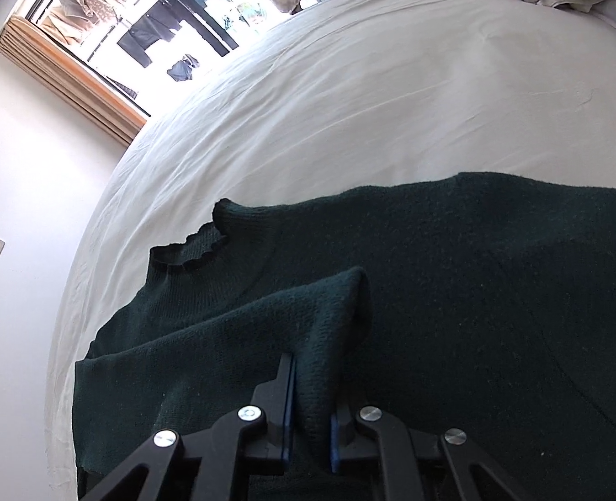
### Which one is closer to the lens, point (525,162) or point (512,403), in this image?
Going with point (512,403).

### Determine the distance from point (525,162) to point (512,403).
Somewhere around 13.8 centimeters.

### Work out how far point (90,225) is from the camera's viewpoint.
Point (90,225) sits about 64.5 centimeters away.

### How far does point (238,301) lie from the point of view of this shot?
Close to 17.5 centimeters.

